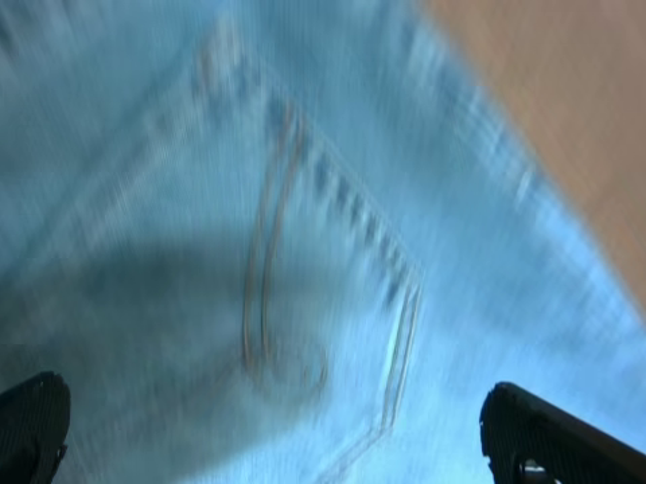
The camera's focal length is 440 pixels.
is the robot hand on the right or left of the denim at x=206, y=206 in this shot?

right

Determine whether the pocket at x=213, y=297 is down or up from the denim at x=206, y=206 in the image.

down

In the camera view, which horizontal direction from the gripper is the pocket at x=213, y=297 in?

left

